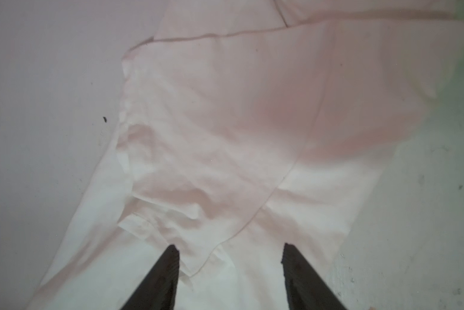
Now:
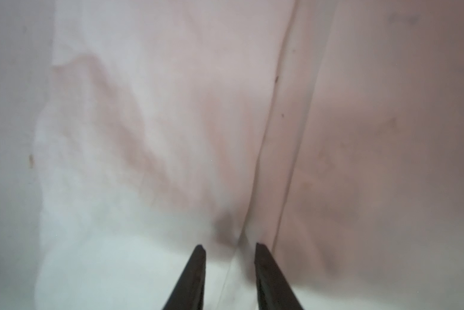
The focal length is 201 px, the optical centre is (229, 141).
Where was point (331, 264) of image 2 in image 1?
out of view
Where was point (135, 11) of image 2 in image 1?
[90, 309]
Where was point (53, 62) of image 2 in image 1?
out of view
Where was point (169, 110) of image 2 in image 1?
out of view
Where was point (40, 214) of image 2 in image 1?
out of view
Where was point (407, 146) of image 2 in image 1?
out of view
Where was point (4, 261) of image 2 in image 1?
out of view
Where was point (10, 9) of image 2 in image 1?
[37, 305]
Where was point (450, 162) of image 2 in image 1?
out of view
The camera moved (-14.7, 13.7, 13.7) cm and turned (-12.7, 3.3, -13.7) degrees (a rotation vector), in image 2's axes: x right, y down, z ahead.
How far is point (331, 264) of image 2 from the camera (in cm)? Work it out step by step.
Match in image 1: out of view, so can't triangulate
Depth by eye ≈ 10.6 cm
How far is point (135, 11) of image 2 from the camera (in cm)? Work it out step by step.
Match in image 1: (90, 309)
Lens distortion: small, but non-square pixels can throw off triangulation
Depth by eye ≈ 9.6 cm
